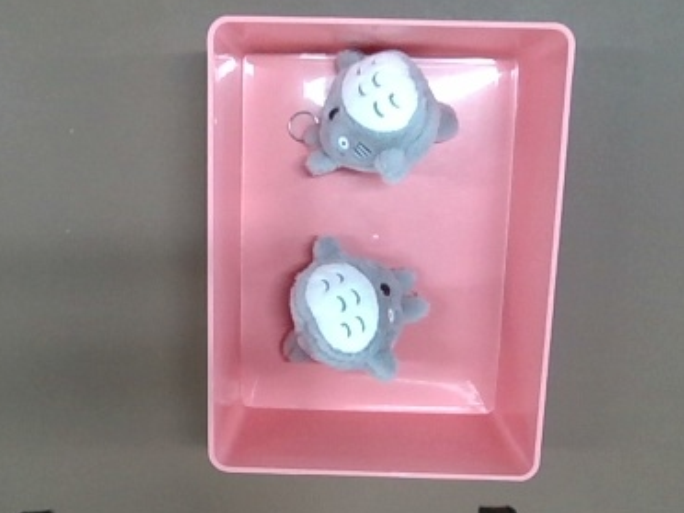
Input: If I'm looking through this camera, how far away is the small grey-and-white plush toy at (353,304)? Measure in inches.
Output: About 20.8 in.
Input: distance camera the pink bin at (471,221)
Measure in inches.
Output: About 22.9 in.
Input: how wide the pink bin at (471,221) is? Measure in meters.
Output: About 0.245 m.
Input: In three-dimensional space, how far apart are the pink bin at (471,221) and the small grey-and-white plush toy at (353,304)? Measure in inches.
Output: About 5.1 in.
